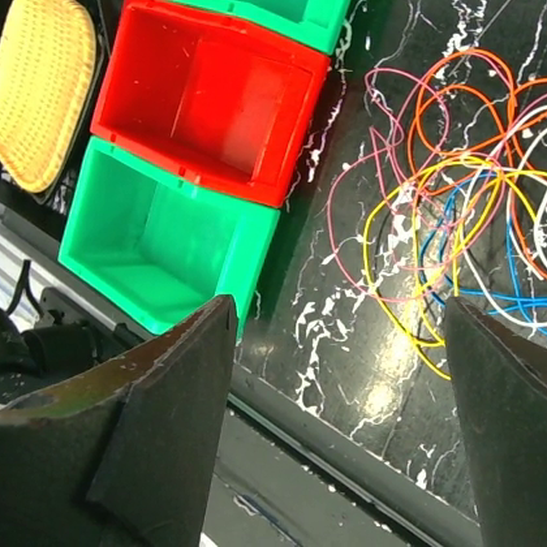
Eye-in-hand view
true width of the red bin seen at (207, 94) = 4.7 inches.
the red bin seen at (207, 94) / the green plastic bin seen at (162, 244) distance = 6.0 inches.
